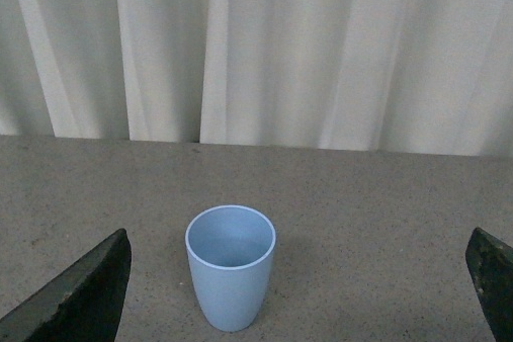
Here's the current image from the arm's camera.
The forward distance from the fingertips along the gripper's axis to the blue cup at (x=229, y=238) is 23 cm.
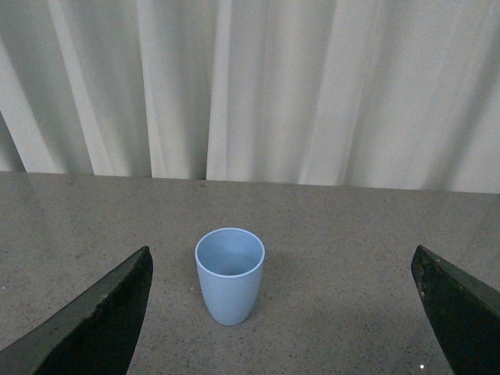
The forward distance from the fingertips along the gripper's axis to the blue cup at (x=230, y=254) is 23 cm.
